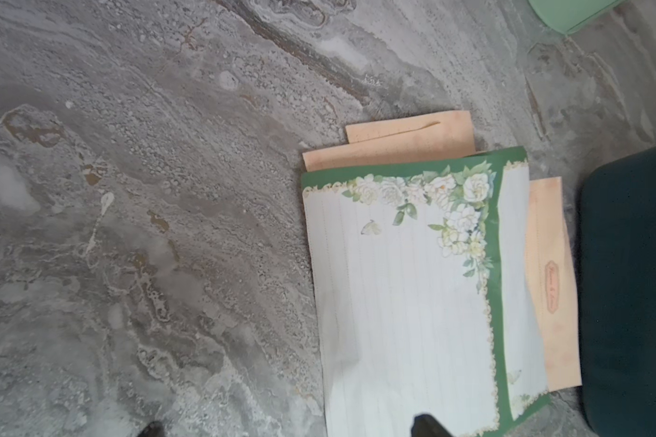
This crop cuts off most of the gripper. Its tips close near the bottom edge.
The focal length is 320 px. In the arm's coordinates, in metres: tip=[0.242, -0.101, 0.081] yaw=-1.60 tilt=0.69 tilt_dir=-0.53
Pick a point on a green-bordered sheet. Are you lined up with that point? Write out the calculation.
Green-bordered sheet: at (432, 343)
Spot straight below the gripper: (239, 374)
Gap right in the image ≈ 0.110 m
Gap up in the image ≈ 0.010 m
Image right, in the arm's axes = (cos(yaw), sin(yaw)) = (cos(-1.60), sin(-1.60)) = (-0.029, -1.000)
Image up, in the arm's axes = (-sin(yaw), cos(yaw)) = (1.000, -0.029)
Move = gap right · image right + gap up · image up = 0.110 · (-0.029, -1.000) + 0.010 · (1.000, -0.029) = (0.007, -0.110) m
New position = tip + move = (0.242, -0.101) + (0.007, -0.110) = (0.249, -0.211) m
Distance to move = √(0.007² + (-0.110)²) = 0.110 m
Lined up (within 0.02 m)? 0.110 ≥ 0.02, so no
